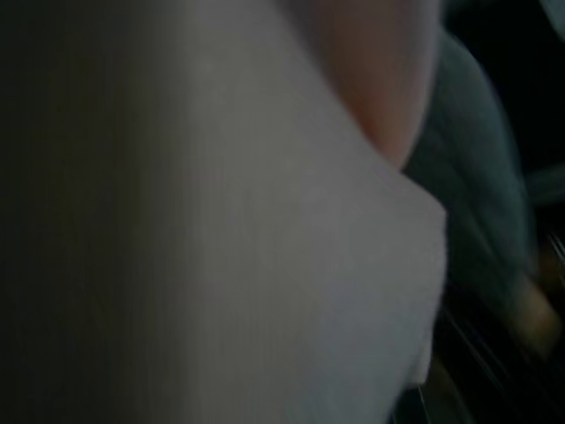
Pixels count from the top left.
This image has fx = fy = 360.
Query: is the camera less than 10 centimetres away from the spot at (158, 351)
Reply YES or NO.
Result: YES.
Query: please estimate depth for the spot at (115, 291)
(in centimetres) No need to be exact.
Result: Approx. 5 centimetres.
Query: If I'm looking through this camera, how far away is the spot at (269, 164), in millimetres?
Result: Approx. 60 millimetres.
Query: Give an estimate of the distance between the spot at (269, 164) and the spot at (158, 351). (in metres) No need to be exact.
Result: Approx. 0.03 metres.
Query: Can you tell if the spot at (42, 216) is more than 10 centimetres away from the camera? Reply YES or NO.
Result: NO.
